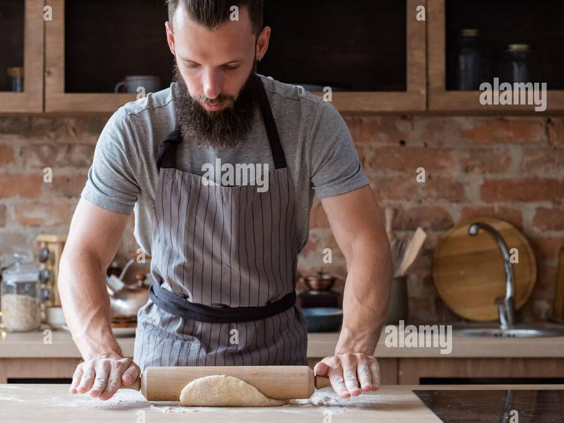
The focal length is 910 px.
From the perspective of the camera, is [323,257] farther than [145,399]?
Yes

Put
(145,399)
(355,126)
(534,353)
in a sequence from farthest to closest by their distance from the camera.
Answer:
(355,126) → (534,353) → (145,399)

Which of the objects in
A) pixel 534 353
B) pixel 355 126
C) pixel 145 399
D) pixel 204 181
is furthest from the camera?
pixel 355 126

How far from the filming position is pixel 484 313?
3118 mm

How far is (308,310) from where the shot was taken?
287 cm

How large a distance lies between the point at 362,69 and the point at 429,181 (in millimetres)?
508

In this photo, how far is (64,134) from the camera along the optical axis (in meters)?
3.14

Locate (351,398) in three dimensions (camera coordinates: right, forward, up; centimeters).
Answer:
(12, 163, -33)

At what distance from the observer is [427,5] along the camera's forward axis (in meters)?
2.85

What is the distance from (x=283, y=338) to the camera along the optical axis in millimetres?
1929

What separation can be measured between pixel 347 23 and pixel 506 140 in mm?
728

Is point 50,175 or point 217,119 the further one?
point 50,175

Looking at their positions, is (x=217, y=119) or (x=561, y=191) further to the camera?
(x=561, y=191)

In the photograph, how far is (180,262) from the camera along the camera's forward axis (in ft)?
6.19

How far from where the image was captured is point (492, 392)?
1.73 metres

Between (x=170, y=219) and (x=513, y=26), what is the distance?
153 centimetres

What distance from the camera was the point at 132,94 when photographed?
283 cm

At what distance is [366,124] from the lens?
3175 mm

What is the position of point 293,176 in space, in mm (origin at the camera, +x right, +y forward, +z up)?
(25, 1925, 73)

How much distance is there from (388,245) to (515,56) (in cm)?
130

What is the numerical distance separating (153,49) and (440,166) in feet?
3.49

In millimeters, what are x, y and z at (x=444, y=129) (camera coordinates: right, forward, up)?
(561, 3195, 283)

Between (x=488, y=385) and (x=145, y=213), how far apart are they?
2.60ft
